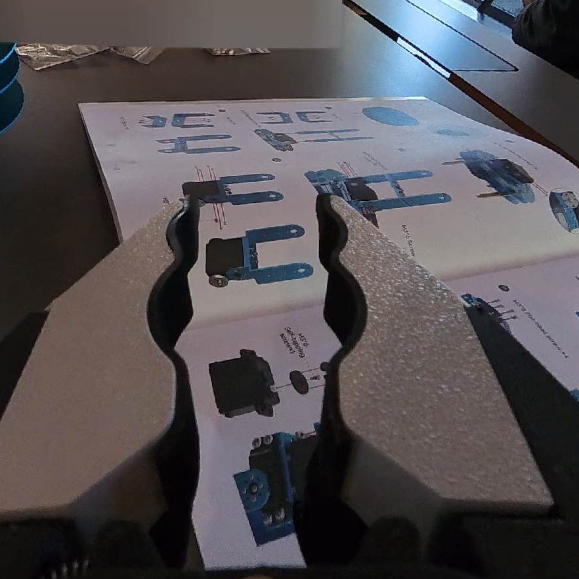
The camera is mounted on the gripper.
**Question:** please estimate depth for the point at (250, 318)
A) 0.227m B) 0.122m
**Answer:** A)

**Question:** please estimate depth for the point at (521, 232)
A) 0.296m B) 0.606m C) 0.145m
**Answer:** A)

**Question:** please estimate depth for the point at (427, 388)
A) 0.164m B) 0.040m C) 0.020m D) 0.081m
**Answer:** D)

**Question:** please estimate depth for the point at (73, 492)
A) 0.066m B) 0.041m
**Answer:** A)

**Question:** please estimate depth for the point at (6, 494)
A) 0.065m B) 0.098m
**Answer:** A)

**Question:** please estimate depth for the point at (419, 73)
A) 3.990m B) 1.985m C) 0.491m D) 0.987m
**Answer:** C)

